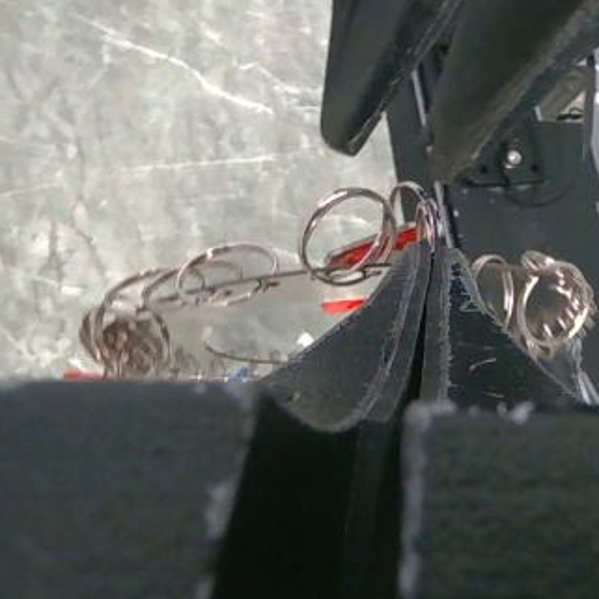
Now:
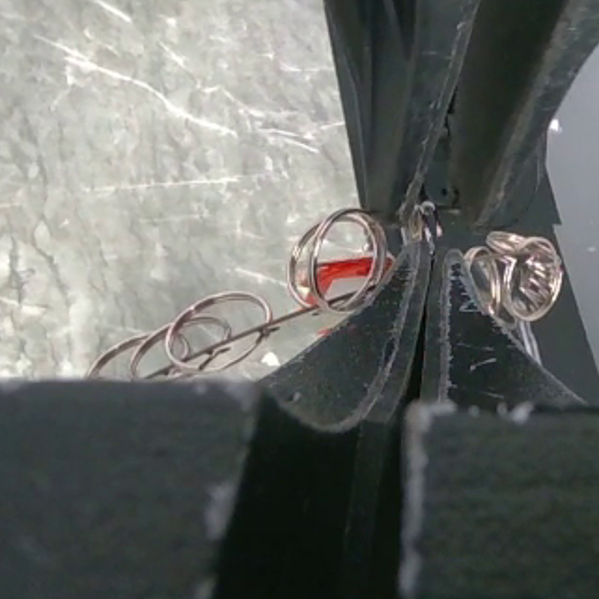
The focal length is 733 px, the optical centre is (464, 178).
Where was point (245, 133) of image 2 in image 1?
[281, 110]
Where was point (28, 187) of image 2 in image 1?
[67, 168]
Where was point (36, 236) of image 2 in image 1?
[75, 216]
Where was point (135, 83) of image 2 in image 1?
[171, 60]
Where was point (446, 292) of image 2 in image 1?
on the gripper
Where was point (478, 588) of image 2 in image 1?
on the gripper
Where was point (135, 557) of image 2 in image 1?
on the gripper
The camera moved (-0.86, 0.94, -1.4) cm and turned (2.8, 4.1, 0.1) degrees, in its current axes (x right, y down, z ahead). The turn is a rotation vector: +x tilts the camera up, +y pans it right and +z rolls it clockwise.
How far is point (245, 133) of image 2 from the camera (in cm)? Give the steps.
Same point in image 1: (281, 110)
Lens distortion: small
Without the rotation = (281, 110) rotated by (-2.8, -4.1, -0.1) degrees = (225, 145)
Shift in x = 225 - 245 = -20 px
Pixels from centre = 225 - 464 = -239 px
Depth = (focal length × move right - pixels from centre × move ahead) / shift = (733 × (-0.86) - (-239) × (-1.4)) / (-20) = (-630.38 - 334.6) / (-20) = -964.98 / (-20) = 48.2 cm
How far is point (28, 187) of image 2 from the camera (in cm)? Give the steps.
Same point in image 1: (67, 168)
Lens distortion: small
Without the rotation = (67, 168) rotated by (-2.8, -4.1, -0.1) degrees = (-4, 205)
Shift in x = -4 - 28 = -32 px
Pixels from centre = -4 - 464 = -468 px
Depth = (focal length × move right - pixels from centre × move ahead) / shift = (733 × (-0.86) - (-468) × (-1.4)) / (-32) = (-630.38 - 655.2) / (-32) = -1285.58 / (-32) = 40.2 cm
